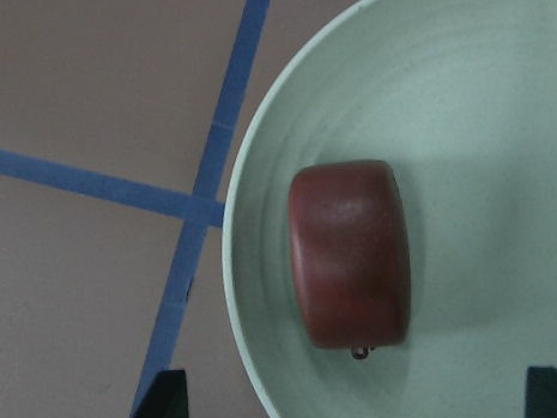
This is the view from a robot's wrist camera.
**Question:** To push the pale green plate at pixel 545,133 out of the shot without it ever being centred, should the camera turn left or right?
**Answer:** left

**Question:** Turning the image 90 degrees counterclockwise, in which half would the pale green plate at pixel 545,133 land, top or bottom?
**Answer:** top

